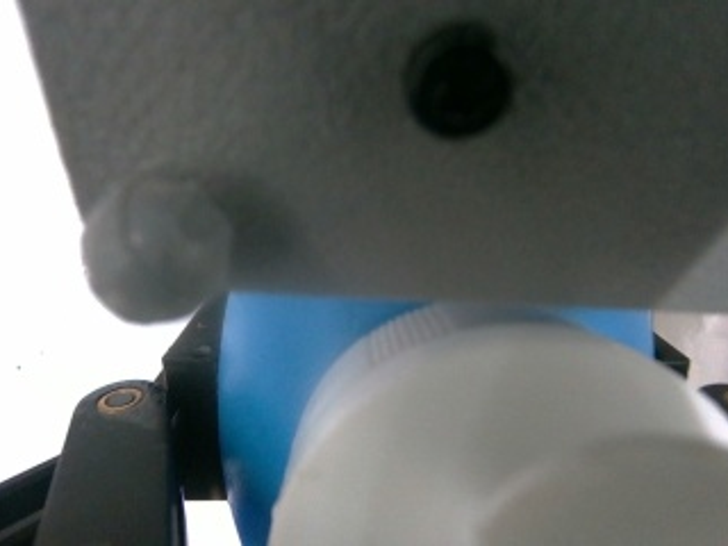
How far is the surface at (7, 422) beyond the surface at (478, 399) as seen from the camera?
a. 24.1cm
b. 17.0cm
a
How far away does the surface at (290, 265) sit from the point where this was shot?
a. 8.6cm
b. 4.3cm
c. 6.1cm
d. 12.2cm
c
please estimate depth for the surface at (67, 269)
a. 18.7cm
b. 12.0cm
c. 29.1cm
c
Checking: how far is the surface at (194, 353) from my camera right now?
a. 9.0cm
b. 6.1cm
a
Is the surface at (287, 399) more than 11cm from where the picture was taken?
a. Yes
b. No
b
